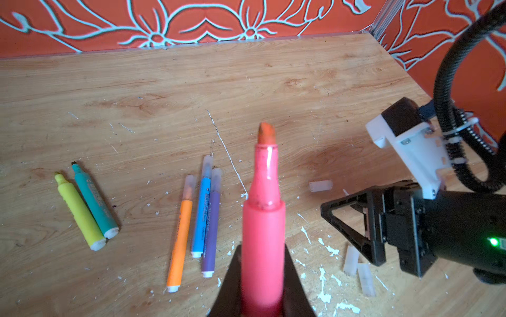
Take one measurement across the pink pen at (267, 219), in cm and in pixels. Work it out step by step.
Physical size ≈ 1.4 cm
Edge pixels: (242, 219), (284, 220)
Apparent size = sqrt((284 - 242)^2 + (220 - 219)^2) = 42 px
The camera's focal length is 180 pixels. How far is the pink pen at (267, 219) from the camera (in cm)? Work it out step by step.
Distance from the camera = focal length * physical size / apparent size = 180 * 1.4 / 42 = 6.0 cm
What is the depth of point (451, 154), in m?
0.144
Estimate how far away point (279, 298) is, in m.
0.062
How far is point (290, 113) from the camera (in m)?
0.370
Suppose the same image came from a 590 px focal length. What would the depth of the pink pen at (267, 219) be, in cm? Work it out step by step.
Distance from the camera = focal length * physical size / apparent size = 590 * 1.4 / 42 = 19.7 cm
